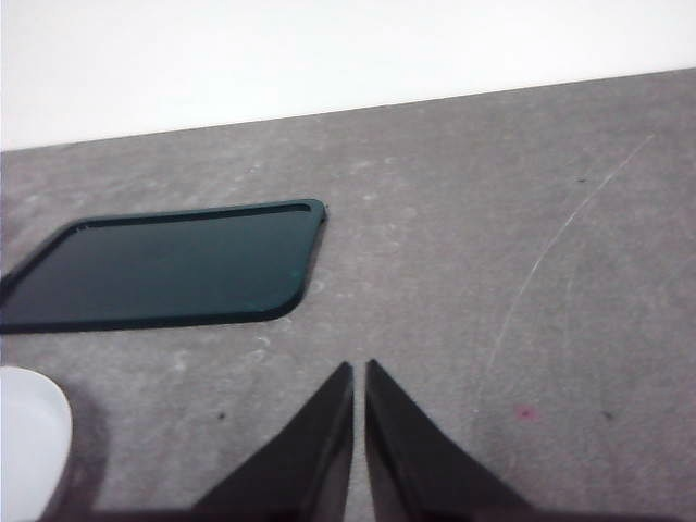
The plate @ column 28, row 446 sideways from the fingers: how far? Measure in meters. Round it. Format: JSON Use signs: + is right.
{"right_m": -0.18}
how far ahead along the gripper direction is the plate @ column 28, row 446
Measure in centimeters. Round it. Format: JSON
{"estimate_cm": 11}
